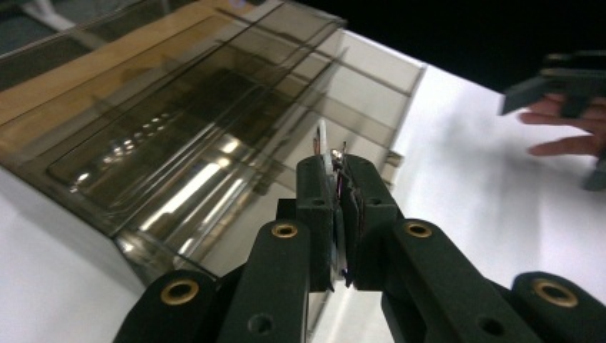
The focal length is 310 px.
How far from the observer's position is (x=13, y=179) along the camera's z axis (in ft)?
0.43

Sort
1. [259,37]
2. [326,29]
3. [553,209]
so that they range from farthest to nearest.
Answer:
1. [553,209]
2. [259,37]
3. [326,29]

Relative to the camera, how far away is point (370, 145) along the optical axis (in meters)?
0.32

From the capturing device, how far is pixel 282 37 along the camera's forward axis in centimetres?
28.0

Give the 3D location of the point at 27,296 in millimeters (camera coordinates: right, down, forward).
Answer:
(-169, 77, 189)

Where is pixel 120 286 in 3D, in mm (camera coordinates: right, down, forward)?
(-119, 75, 201)

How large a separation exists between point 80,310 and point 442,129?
36.6cm

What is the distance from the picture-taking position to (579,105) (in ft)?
0.88

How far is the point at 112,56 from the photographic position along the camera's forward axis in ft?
0.73

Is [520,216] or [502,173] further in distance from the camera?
[502,173]

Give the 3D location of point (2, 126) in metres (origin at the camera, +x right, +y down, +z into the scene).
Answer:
(-0.177, -0.027, 0.182)

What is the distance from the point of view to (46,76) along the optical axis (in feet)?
0.62

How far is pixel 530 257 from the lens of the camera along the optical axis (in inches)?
10.57

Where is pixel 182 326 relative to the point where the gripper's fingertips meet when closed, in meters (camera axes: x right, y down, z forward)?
(-0.029, 0.017, -0.064)

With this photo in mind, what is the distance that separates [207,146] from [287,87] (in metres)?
0.09

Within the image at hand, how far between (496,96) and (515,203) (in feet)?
0.60

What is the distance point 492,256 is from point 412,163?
108 millimetres

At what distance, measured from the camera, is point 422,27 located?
0.55 metres

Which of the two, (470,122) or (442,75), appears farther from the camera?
(442,75)

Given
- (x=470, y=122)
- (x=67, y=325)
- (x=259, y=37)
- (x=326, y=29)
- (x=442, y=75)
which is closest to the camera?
(x=67, y=325)

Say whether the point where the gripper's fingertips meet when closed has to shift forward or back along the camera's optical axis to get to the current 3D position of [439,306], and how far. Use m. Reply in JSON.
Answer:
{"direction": "back", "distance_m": 0.063}

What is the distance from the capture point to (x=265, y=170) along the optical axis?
242mm

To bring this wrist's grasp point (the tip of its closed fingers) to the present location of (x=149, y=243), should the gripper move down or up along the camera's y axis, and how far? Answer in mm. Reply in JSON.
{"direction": "down", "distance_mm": 24}

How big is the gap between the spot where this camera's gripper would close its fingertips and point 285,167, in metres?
0.17

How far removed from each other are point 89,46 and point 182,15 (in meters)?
0.08

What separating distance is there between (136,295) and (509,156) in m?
0.38

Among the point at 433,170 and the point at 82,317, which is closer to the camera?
the point at 82,317
